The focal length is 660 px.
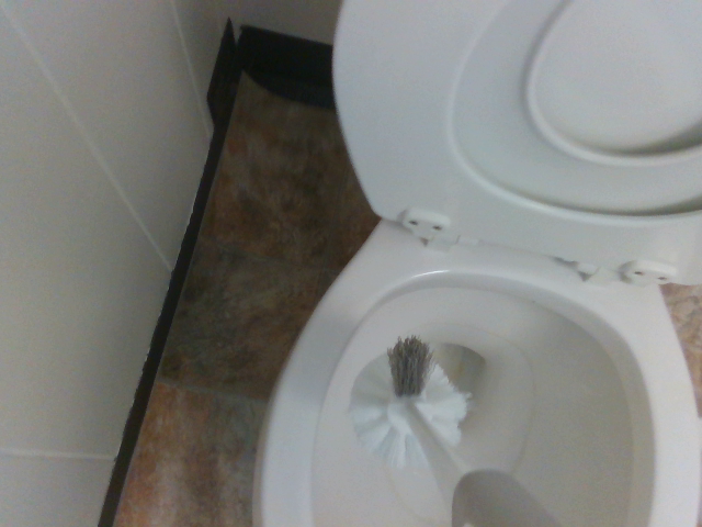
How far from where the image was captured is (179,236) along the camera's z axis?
0.879 m

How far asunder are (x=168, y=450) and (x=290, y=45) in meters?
0.579

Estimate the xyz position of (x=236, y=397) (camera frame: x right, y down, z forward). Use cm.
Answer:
(-15.6, 18.9, 89.4)

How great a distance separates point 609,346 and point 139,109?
49.6 cm

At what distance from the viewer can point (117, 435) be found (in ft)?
2.649

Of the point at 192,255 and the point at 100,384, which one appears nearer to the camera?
the point at 100,384

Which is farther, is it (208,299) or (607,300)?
(208,299)

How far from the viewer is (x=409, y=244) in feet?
1.890

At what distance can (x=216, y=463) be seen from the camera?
874mm

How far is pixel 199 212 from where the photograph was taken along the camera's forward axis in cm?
91.8

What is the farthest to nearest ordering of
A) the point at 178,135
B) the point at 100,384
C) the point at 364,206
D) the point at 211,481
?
the point at 364,206
the point at 211,481
the point at 178,135
the point at 100,384

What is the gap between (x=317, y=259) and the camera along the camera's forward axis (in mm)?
941

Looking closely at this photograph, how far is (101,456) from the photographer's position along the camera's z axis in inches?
30.21

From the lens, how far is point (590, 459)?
61.1 cm

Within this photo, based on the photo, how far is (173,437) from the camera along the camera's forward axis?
2.876 feet

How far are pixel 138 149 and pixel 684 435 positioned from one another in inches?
22.19

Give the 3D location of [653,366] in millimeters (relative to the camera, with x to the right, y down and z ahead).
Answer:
(250, 91, 558)

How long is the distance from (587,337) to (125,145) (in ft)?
1.555

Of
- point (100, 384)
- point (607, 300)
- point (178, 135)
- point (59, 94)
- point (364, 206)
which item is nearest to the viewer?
point (59, 94)

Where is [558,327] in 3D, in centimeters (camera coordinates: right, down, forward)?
(20.0, 6.9, 64.9)

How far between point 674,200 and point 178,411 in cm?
66.1

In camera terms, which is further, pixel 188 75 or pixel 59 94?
pixel 188 75

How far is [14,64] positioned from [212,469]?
23.50 inches
